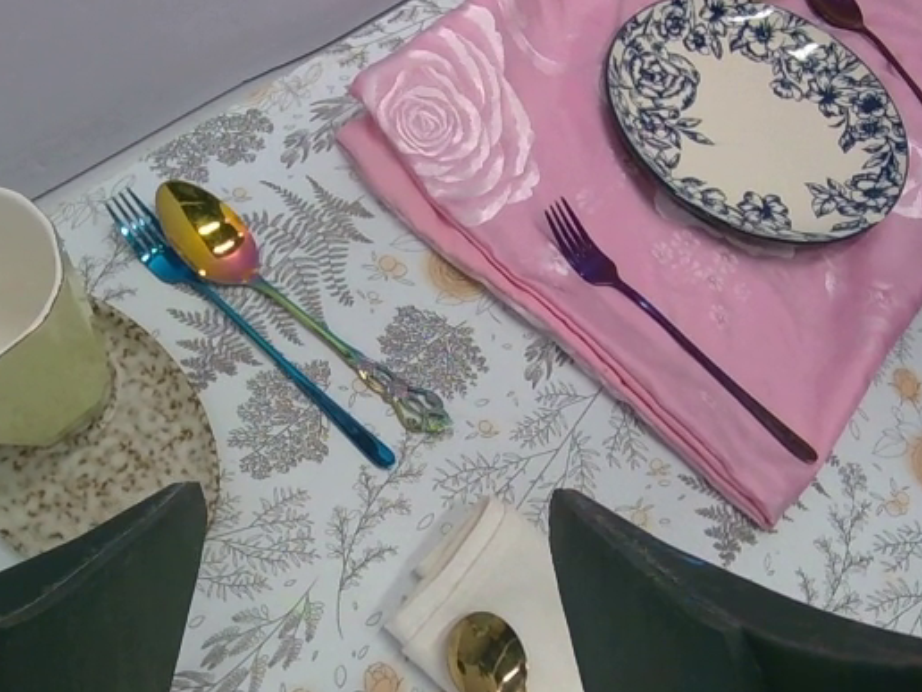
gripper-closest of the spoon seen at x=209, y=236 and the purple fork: the spoon
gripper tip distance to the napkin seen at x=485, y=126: 363 millimetres
